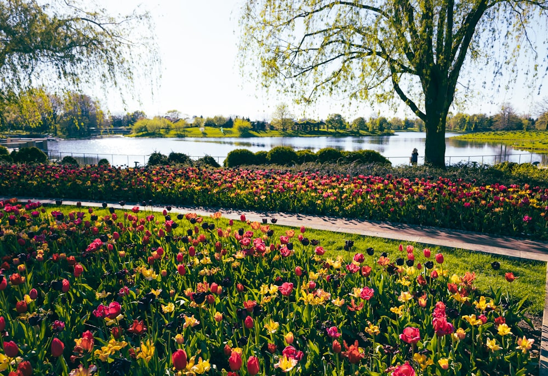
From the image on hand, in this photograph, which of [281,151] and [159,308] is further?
[281,151]

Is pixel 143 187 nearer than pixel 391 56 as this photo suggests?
Yes

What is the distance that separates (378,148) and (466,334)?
43619 millimetres

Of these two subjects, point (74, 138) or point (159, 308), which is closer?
point (159, 308)

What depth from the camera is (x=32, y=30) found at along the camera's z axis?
11.9 m

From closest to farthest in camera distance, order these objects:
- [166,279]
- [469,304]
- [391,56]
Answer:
[469,304], [166,279], [391,56]

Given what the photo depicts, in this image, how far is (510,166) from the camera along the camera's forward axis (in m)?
15.8

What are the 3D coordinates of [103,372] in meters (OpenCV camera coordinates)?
(-1.17, 1.26, 2.50)

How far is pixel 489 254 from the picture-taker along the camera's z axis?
5637 mm

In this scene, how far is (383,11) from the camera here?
41.1ft

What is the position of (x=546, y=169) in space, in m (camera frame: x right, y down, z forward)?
(11.69, -0.79, 15.66)

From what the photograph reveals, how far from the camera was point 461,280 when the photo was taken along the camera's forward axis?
3496 mm

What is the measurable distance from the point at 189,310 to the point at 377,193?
6.22 meters

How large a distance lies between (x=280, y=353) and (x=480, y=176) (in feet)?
38.6

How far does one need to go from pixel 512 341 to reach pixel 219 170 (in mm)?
11232

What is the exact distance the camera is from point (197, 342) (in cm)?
299

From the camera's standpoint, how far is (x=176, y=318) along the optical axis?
3.29m

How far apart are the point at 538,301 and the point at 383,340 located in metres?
2.15

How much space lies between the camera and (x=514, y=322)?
352 cm

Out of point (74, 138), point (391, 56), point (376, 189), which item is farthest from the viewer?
point (74, 138)

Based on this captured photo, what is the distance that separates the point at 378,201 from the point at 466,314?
4617 mm

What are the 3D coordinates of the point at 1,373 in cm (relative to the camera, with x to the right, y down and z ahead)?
(-192, 131, 258)

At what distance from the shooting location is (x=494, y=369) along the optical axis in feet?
9.17
